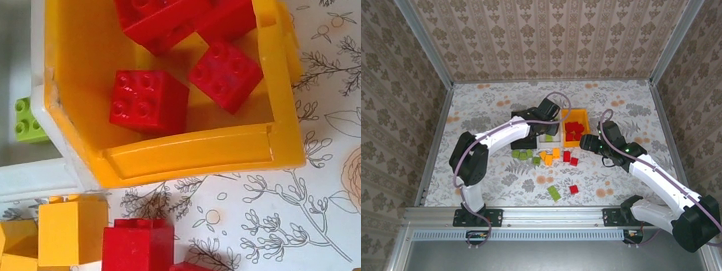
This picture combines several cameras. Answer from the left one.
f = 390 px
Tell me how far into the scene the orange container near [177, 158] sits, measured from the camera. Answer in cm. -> 21.1 centimetres.
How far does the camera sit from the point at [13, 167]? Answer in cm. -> 25.2 centimetres.
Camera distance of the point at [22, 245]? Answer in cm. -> 27.4 centimetres.
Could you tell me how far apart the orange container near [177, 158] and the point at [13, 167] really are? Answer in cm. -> 11.3 centimetres.
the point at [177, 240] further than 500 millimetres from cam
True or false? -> False.
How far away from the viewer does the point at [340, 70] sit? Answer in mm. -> 219 millimetres.
